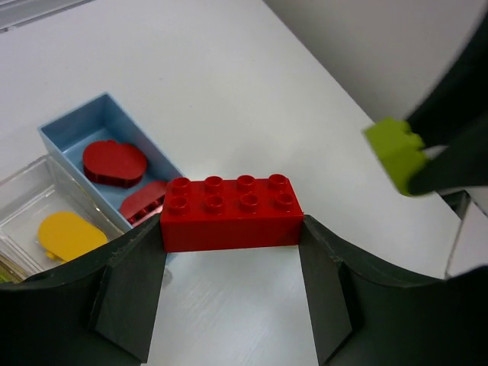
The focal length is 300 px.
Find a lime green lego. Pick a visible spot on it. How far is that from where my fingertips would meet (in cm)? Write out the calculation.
Where the fingertips would meet: pixel (233, 220), depth ~ 14.9 cm
Lime green lego: pixel (397, 146), depth ~ 16.6 cm
Forward = object depth - fingertip depth = 16.6 - 14.9 = 1.7 cm
Right of the fingertips ~ 9.1 cm
Down from the fingertips ~ -3.9 cm
Total distance = sqrt(forward**2 + right**2 + down**2) = sqrt(1.7**2 + 9.1**2 + (-3.9)**2) = 10.0 cm
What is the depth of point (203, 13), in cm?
47.6
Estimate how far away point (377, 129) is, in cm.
18.4
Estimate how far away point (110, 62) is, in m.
0.382
